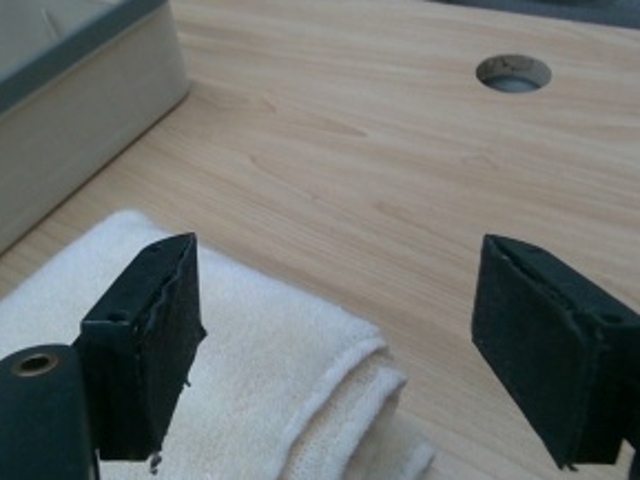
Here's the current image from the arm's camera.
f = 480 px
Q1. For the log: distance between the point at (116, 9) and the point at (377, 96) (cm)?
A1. 17.5 centimeters

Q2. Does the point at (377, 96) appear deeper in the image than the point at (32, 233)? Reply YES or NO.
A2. YES

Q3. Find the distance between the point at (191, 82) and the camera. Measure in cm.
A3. 37.6 centimeters

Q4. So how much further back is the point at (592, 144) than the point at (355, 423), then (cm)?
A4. 14.8 centimeters

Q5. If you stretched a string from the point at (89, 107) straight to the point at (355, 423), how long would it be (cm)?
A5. 24.8 centimeters

